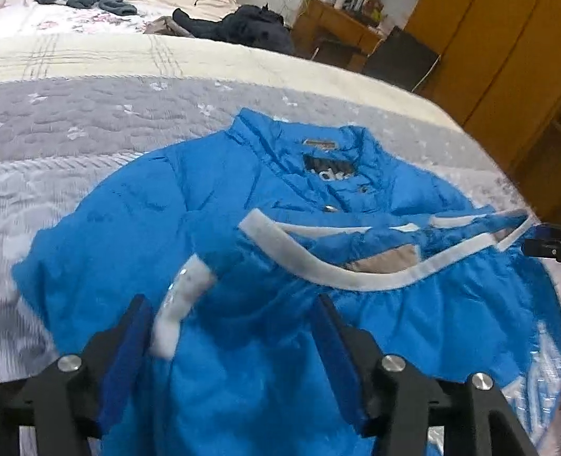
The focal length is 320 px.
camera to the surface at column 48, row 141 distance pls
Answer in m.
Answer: 0.210
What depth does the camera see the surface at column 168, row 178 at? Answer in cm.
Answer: 20.1
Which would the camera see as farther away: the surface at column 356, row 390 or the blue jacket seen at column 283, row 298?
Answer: blue jacket seen at column 283, row 298
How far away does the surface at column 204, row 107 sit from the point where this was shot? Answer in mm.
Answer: 327
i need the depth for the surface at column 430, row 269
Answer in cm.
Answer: 17.3
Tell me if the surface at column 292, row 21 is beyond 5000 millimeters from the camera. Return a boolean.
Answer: False
